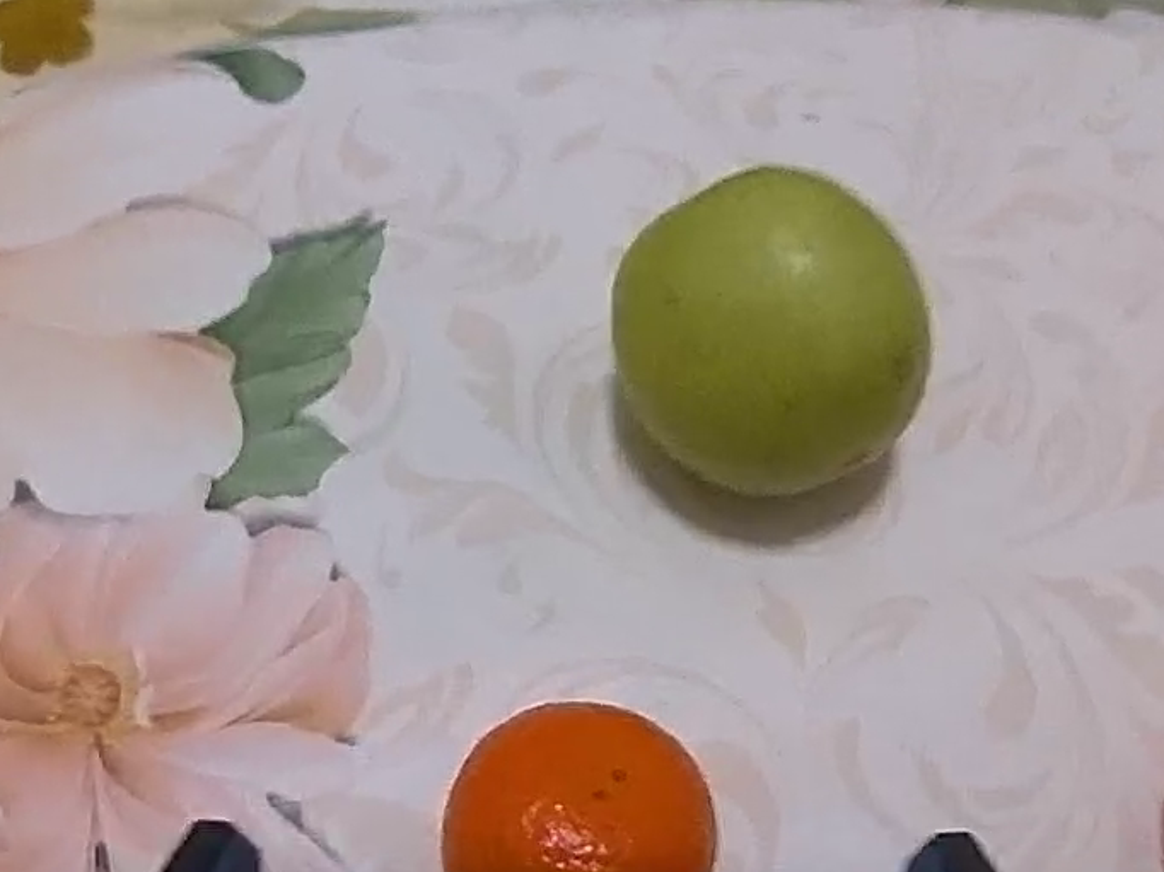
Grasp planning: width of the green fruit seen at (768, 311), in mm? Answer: Approximately 50 mm.
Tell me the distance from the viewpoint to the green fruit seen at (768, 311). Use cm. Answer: Approximately 14.8 cm.
